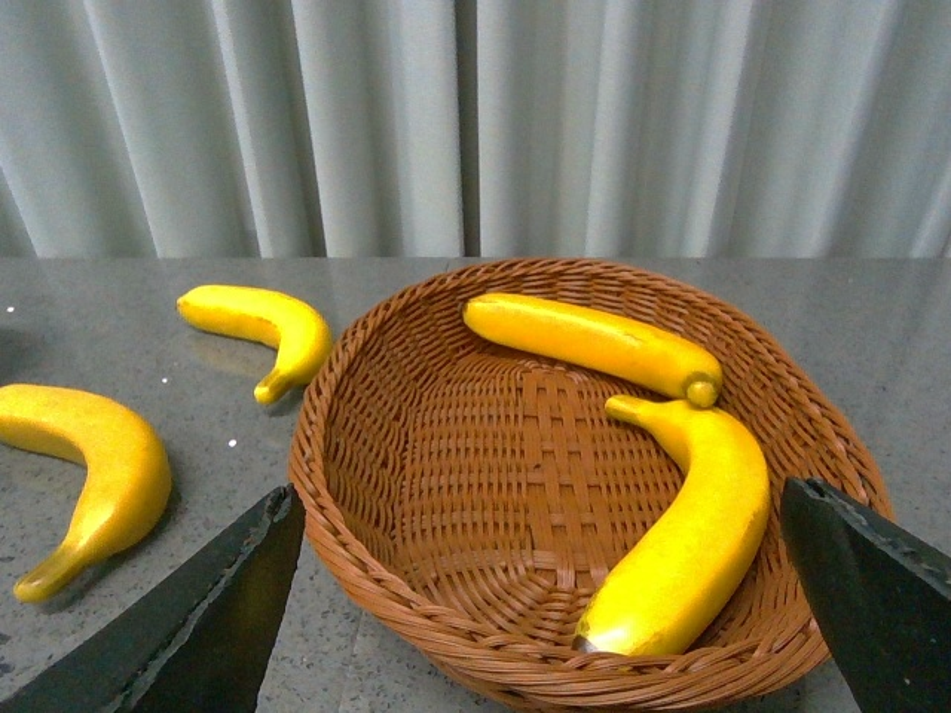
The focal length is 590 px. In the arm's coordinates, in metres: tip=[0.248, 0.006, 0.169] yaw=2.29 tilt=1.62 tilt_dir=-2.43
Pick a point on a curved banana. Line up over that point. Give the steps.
Curved banana: pixel (691, 528)
Spot straight below the gripper: below the image
Gap right in the image ≈ 0.077 m
Gap up in the image ≈ 0.105 m
Image right, in the arm's axes = (cos(yaw), sin(yaw)) = (cos(2.29), sin(2.29)) = (-0.659, 0.752)
Image up, in the arm's axes = (-sin(yaw), cos(yaw)) = (-0.752, -0.659)
Move = gap right * image right + gap up * image up = 0.077 * (-0.659, 0.752) + 0.105 * (-0.752, -0.659) = (-0.130, -0.011) m
New position = tip + move = (0.248, 0.006) + (-0.130, -0.011) = (0.118, -0.005) m
Distance to move = sqrt((-0.130)^2 + (-0.011)^2) = 0.130 m
Lined up to begin with (within 0.02 m)? 0.130 >= 0.02, so no
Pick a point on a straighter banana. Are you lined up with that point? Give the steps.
Straighter banana: pixel (595, 339)
Spot straight below the gripper: below the image
Gap right in the image ≈ 0.066 m
Gap up in the image ≈ 0.269 m
Image right, in the arm's axes = (cos(yaw), sin(yaw)) = (cos(2.29), sin(2.29)) = (-0.659, 0.752)
Image up, in the arm's axes = (-sin(yaw), cos(yaw)) = (-0.752, -0.659)
Move = gap right * image right + gap up * image up = 0.066 * (-0.659, 0.752) + 0.269 * (-0.752, -0.659) = (-0.246, -0.128) m
New position = tip + move = (0.248, 0.006) + (-0.246, -0.128) = (0.002, -0.122) m
Distance to move = sqrt((-0.246)^2 + (-0.128)^2) = 0.277 m
Lined up (within 0.02 m)? 0.277 >= 0.02, so no
